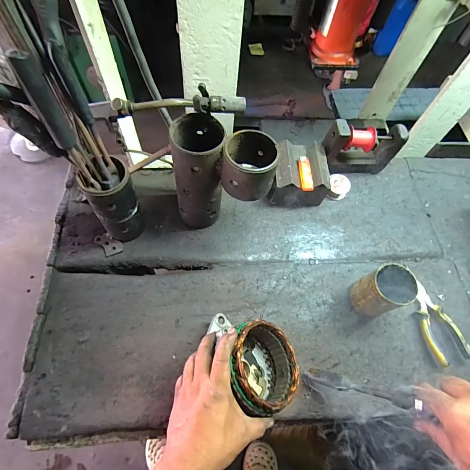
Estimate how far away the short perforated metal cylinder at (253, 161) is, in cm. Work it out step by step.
Opposite edges: (249, 129), (249, 201)
Actual span ≈ 11.8 cm
Apparent span = 201 − 129 = 72 px
Focal length ≈ 290 px
Depth = focal length × actual span / apparent span = 290 × 11.8 / 72 = 47.5 cm
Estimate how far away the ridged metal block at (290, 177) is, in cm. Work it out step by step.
Opposite edges: (288, 140), (288, 207)
Actual span ≈ 15.1 cm
Apparent span = 207 − 140 = 67 px
Depth = focal length × actual span / apparent span = 290 × 15.1 / 67 = 65.4 cm
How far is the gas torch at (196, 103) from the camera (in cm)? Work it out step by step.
Opposite edges: (112, 100), (245, 98)
Actual span ≈ 21.1 cm
Apparent span = √((245 − 112)² + (100 − 98)²) = 133 px
Depth = focal length × actual span / apparent span = 290 × 21.1 / 133 = 46.0 cm
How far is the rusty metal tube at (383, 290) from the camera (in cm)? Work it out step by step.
Opposite edges: (350, 302), (415, 277)
Actual span ≈ 13.0 cm
Apparent span = √((415 − 350)² + (302 − 277)²) = 70 px
Depth = focal length × actual span / apparent span = 290 × 13.0 / 70 = 53.9 cm
